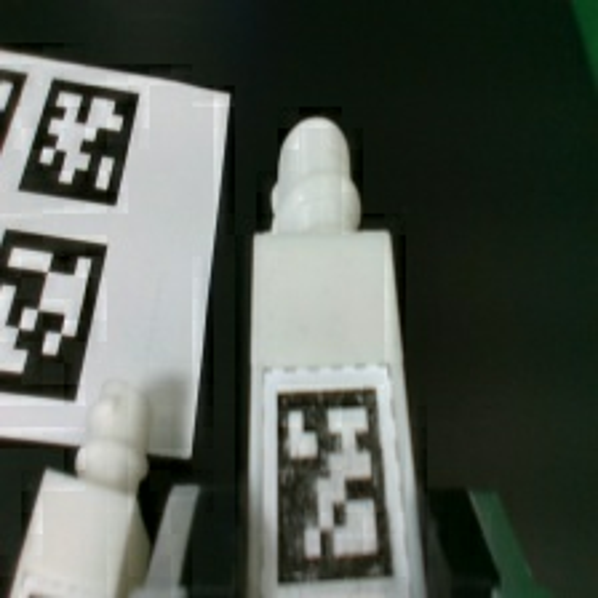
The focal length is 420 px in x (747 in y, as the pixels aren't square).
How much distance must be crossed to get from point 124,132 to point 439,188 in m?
0.179

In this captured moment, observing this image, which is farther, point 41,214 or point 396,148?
point 396,148

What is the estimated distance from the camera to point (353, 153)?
248mm

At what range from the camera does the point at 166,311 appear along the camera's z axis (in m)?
0.199

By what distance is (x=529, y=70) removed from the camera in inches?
11.65

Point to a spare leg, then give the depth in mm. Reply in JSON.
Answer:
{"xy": [102, 487], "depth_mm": 145}

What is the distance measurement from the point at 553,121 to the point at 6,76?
1.097 ft

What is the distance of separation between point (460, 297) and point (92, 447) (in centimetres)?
17.6

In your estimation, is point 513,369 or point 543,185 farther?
point 543,185

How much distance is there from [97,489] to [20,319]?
0.259 feet

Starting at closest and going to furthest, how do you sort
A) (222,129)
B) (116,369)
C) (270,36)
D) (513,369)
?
(116,369) < (513,369) < (222,129) < (270,36)

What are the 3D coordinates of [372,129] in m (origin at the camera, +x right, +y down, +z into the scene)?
(0.042, -0.057, 0.257)

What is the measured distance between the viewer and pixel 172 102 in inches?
9.62

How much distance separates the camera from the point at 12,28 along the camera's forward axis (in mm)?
249

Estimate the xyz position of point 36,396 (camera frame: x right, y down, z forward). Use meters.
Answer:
(-0.112, 0.024, 0.177)

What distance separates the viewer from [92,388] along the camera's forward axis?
0.598ft

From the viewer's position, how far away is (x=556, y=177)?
262 millimetres

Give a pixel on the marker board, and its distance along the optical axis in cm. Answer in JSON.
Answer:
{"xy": [94, 241], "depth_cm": 20.7}

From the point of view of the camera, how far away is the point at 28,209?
8.19 inches
